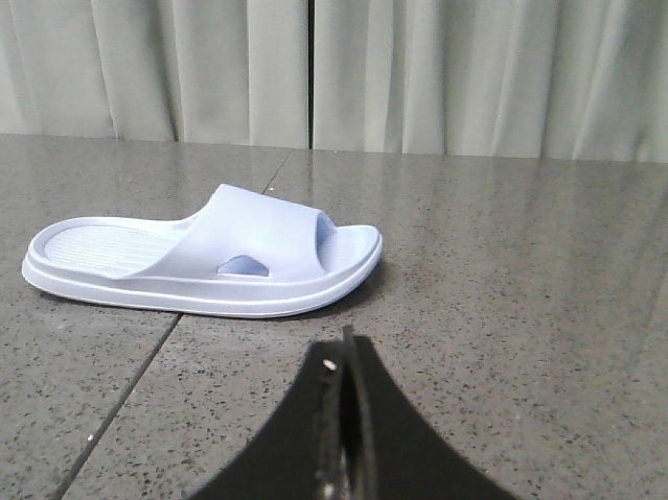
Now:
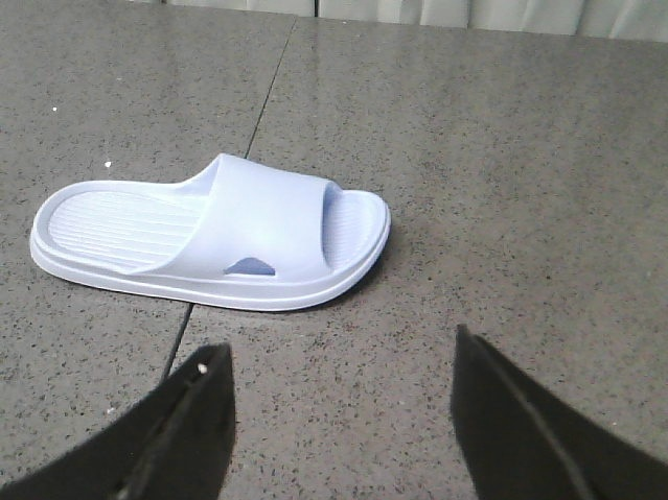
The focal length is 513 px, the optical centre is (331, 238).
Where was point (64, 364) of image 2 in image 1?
[36, 358]
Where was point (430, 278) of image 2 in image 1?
[427, 296]
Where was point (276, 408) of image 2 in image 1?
[266, 391]
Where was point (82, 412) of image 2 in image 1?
[47, 395]
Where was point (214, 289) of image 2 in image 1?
[205, 292]
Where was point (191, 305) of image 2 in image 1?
[180, 315]
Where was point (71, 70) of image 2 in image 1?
[86, 175]
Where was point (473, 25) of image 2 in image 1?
[448, 153]
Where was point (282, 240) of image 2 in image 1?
[276, 243]
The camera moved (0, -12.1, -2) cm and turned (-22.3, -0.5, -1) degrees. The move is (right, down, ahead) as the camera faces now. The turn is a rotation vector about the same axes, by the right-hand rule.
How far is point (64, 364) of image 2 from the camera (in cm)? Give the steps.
Same point in image 1: (36, 358)
Lens distortion: small
Without the rotation = (36, 358) rotated by (22.3, 0.5, 1) degrees = (45, 150)
Disparity in y = 150 - 364 = -214 px
Pixels from centre = 150 - 238 = -88 px
Depth = (focal length · move down - pixels from centre · move ahead) / disparity = (513 · (-12.1) - (-88) · (-2)) / (-214) = (-6207.3 - 176) / (-214) = -6383.3 / (-214) = 29.8 cm
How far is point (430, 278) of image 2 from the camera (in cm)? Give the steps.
Same point in image 1: (427, 296)
Lens distortion: small
Without the rotation = (427, 296) rotated by (22.3, 0.5, 1) degrees = (436, 94)
Disparity in y = 94 - 278 = -184 px
Pixels from centre = 94 - 238 = -144 px
Depth = (focal length · move down - pixels from centre · move ahead) / disparity = (513 · (-12.1) - (-144) · (-2)) / (-184) = (-6207.3 - 288) / (-184) = -6495.3 / (-184) = 35.3 cm
